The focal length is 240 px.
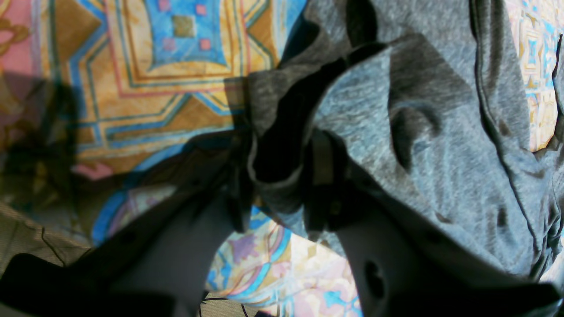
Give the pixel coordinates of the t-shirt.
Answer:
(440, 132)

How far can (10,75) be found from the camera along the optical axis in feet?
0.300

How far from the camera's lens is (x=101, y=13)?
0.100 m

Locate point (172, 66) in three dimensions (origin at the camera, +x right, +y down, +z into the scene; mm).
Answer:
(-54, -45, 115)

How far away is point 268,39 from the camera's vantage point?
130 millimetres

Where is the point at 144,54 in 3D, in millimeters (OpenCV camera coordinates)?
(-65, -49, 109)

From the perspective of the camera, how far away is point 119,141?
11.1 centimetres

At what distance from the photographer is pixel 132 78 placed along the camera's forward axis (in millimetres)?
109

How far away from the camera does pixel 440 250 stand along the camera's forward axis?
2.26 inches

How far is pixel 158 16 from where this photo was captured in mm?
109

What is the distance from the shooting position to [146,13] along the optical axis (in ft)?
0.351
